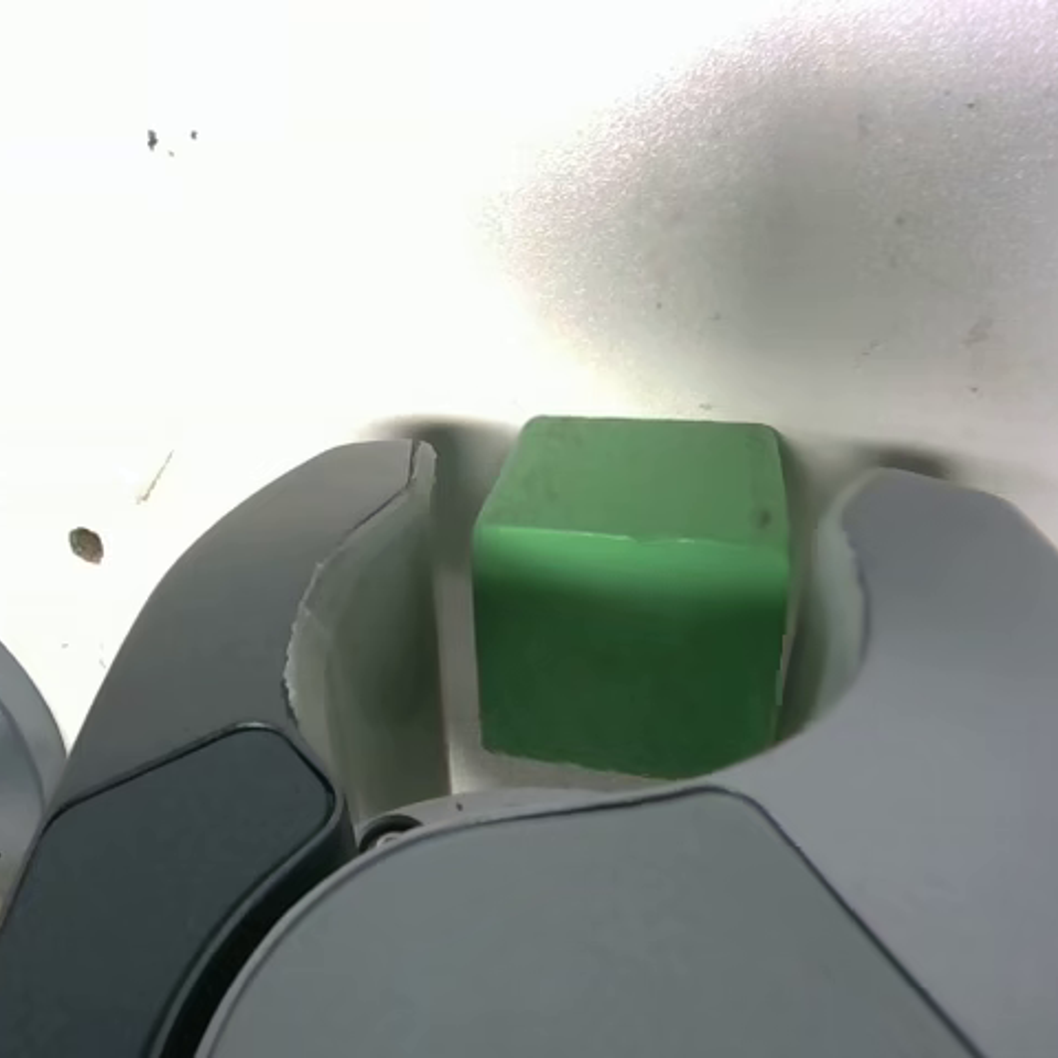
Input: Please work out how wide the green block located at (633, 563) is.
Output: Somewhere near 0.040 meters.
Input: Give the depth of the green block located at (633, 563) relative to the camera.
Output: About 0.109 meters from the camera.
